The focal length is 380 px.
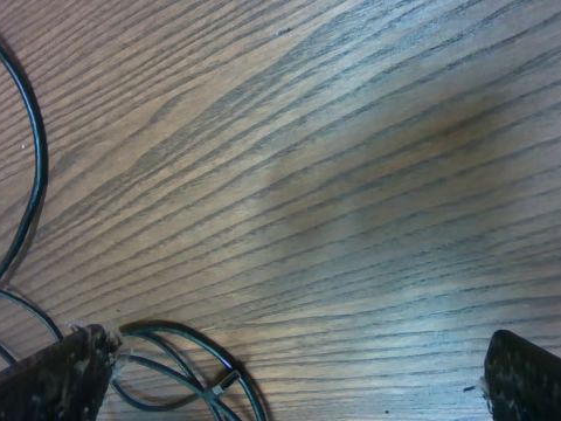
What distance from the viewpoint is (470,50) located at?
0.440 ft

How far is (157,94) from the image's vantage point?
184 mm

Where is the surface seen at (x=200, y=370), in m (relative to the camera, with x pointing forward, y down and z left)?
(0.227, 0.094, 0.047)

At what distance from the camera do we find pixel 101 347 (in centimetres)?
9.3

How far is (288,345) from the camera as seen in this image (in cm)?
20.0

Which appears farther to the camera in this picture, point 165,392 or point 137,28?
point 165,392

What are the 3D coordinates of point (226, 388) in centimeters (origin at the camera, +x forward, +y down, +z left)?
(22.5, 10.5, 3.1)

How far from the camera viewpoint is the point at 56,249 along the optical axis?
0.783 ft

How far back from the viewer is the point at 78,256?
23.4 cm

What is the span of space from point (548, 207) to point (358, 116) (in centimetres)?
8.2

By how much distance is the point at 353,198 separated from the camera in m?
0.165

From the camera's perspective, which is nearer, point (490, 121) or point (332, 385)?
point (490, 121)

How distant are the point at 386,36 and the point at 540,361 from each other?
0.395 ft

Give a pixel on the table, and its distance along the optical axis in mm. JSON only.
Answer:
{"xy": [402, 176], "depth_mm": 155}

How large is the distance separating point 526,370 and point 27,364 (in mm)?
99

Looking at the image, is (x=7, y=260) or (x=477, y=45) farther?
(x=7, y=260)

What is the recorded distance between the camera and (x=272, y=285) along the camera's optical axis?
19.3cm
